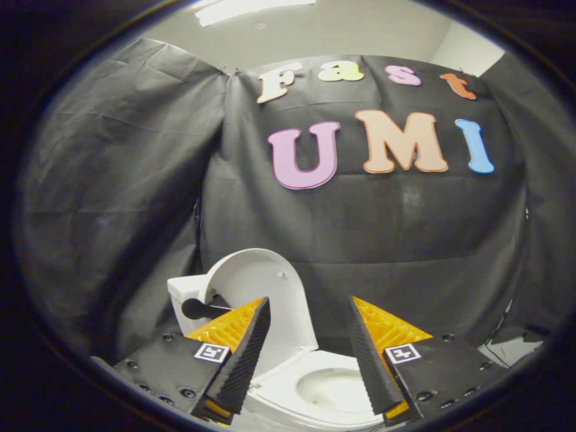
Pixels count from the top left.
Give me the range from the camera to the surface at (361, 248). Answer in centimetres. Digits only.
64.2

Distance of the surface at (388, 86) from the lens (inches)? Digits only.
24.3

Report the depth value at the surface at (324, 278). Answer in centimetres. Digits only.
67.3

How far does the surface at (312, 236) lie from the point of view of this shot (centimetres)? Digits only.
70.9

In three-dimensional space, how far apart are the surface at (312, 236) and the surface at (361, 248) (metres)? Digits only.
0.182

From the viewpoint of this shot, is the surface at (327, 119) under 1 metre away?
yes

